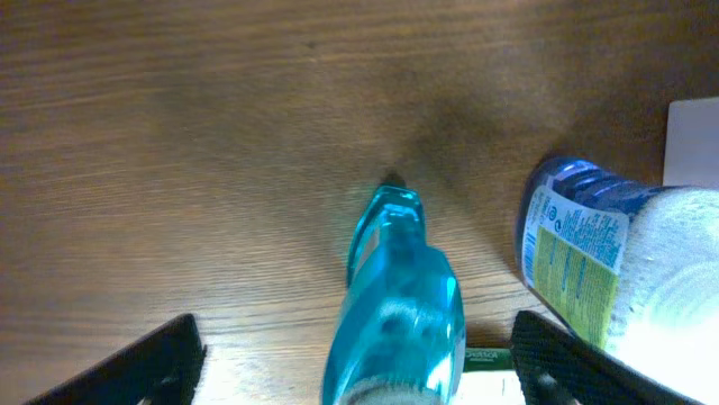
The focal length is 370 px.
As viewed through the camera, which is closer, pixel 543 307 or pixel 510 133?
pixel 510 133

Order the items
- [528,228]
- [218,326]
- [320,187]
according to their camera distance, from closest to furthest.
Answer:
[528,228] < [320,187] < [218,326]

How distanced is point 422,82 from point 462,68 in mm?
23

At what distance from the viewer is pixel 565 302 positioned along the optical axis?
16.1cm

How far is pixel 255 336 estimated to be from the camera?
0.25m

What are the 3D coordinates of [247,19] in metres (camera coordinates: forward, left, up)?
(0.202, 0.063, 0.102)

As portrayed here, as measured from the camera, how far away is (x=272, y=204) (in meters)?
0.23

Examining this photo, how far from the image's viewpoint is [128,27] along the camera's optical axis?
0.21 meters

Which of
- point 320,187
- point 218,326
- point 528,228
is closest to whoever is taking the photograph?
point 528,228

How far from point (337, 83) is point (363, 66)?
0.057 ft

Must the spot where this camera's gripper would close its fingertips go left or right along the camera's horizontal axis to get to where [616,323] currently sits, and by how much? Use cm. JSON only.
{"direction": "right", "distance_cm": 9.1}

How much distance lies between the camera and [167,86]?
21.2cm

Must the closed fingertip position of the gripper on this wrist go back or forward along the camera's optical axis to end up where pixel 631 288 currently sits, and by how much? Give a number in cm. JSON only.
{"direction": "forward", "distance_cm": 2.9}

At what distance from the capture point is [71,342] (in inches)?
10.11

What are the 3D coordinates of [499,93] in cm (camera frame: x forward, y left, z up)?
(20.5, -7.8, 6.2)

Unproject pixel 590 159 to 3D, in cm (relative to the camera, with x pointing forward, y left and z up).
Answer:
(21.1, -13.3, 2.6)

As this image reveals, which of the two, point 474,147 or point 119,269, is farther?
point 119,269

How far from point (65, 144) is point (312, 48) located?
16.5 centimetres

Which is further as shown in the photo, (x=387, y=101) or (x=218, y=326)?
(x=218, y=326)

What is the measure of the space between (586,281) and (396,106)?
0.13 metres

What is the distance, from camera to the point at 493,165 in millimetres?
214

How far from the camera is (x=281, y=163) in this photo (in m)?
0.22

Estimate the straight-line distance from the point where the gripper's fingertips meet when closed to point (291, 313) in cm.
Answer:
15.9

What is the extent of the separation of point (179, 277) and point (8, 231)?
0.12 metres

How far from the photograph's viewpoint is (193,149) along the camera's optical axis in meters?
0.22

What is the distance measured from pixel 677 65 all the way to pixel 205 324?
1.067ft

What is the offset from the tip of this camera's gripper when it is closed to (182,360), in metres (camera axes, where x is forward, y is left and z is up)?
(-0.010, 0.041, -0.003)
